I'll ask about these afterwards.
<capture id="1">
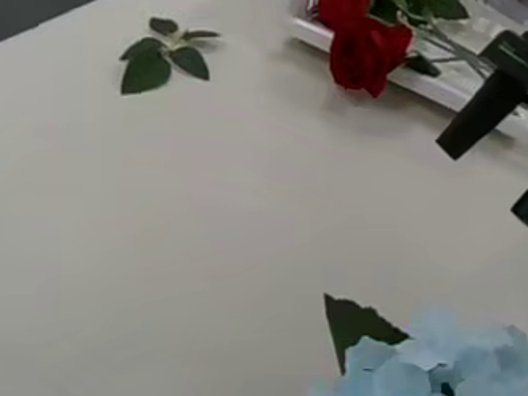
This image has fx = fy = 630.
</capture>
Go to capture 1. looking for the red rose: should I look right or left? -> right
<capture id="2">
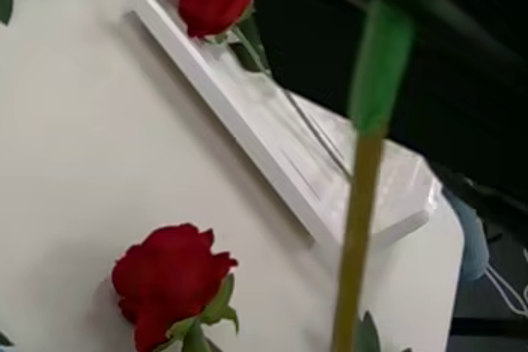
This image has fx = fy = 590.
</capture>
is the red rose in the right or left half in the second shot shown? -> left
